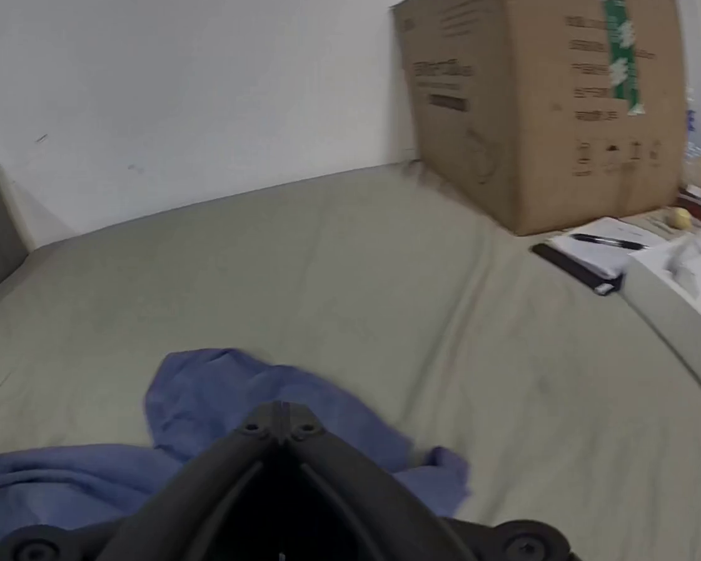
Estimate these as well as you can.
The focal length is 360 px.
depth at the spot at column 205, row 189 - 41.9in
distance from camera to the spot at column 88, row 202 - 39.3in
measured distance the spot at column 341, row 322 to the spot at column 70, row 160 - 44.6in
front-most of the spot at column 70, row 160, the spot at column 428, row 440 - the spot at column 428, row 440
